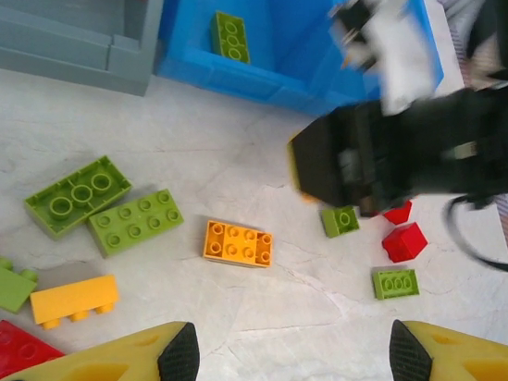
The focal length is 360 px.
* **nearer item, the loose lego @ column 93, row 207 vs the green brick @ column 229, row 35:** the loose lego
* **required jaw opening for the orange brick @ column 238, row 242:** 1.3 in
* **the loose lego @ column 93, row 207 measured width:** 1.3 in
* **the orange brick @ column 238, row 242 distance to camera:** 12.6 in
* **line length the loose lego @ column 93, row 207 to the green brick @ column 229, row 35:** 8.9 in
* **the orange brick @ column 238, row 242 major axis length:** 2.6 in
